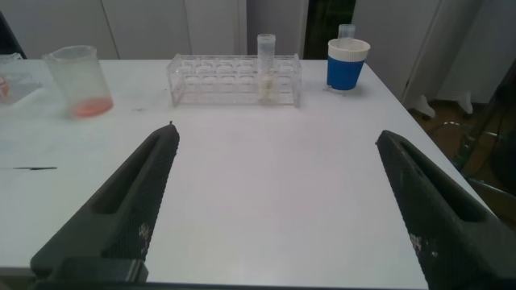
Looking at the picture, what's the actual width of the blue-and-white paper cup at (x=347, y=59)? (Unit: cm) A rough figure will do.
6 centimetres or so.
